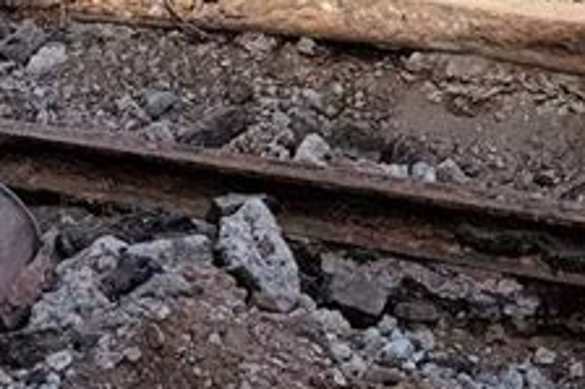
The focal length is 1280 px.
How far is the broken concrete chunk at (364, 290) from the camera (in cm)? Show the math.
Opposite edges: (322, 289), (397, 289)
Real size ≈ 30.0 cm
Size in pixels = 397 - 322 = 75 px
Distance = focal length * real size / size in pixels = 1280 * 30.0 / 75 = 512.0 cm
